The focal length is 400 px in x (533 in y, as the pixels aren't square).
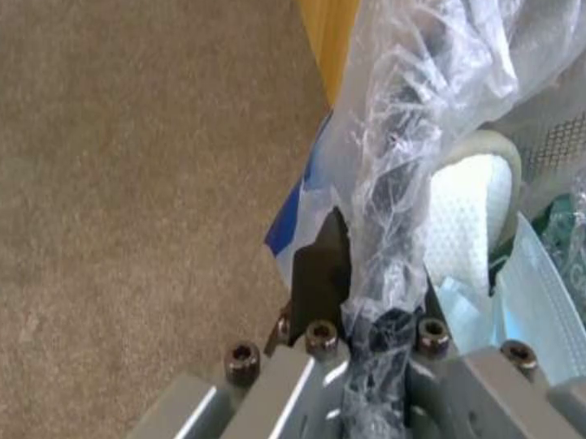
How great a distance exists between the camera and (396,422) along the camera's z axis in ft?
0.322

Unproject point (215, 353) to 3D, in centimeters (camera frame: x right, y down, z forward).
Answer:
(-8.3, 11.0, 43.2)

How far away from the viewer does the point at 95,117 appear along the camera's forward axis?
52.9 cm

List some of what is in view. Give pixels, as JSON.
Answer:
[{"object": "light blue face mask", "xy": [560, 329]}, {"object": "white slipper", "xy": [472, 209]}]

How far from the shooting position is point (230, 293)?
458 millimetres

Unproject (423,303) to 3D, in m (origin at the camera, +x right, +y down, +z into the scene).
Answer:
(0.037, 0.018, 0.109)

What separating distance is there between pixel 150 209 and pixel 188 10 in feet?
0.860

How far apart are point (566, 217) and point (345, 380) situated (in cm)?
18.3

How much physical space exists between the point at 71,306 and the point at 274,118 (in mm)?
303

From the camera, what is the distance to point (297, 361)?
0.090m

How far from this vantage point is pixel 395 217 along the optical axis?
10.9 centimetres

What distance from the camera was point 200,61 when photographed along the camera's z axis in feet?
1.909

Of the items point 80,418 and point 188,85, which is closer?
point 80,418

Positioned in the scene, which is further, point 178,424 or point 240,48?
point 240,48

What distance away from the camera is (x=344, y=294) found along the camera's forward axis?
0.118 metres

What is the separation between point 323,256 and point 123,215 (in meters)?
0.411

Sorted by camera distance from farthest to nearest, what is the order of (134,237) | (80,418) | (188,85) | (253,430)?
(188,85), (134,237), (80,418), (253,430)

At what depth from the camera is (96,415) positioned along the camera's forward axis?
0.398m
